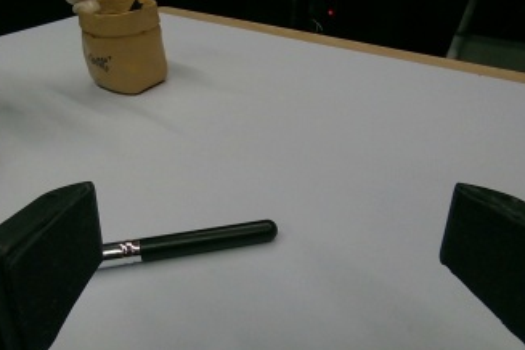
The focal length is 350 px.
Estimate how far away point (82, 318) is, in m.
0.163
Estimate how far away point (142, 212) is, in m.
0.217
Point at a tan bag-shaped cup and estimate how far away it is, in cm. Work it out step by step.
Pixel: (124, 55)
Opposite edges: (83, 50), (161, 38)
Span in the image = √((161 - 83)² + (50 - 38)²) = 79 px
Actual span ≈ 7.6 cm
Depth = focal length × actual span / span in the image = 350 × 7.6 / 79 = 33.7 cm
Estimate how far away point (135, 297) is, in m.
0.170
